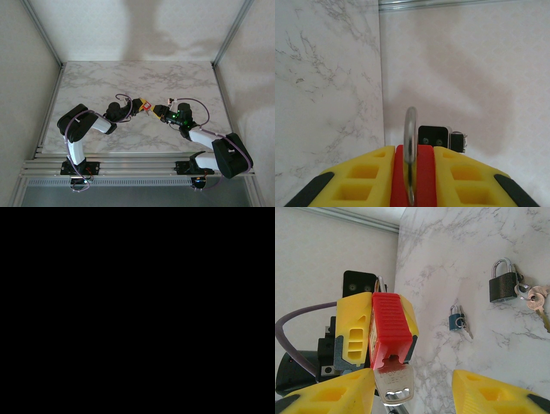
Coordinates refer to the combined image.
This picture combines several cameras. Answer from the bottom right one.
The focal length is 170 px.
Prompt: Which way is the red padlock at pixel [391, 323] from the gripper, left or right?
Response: Left

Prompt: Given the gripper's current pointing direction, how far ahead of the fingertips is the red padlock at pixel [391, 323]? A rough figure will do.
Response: 0.02m

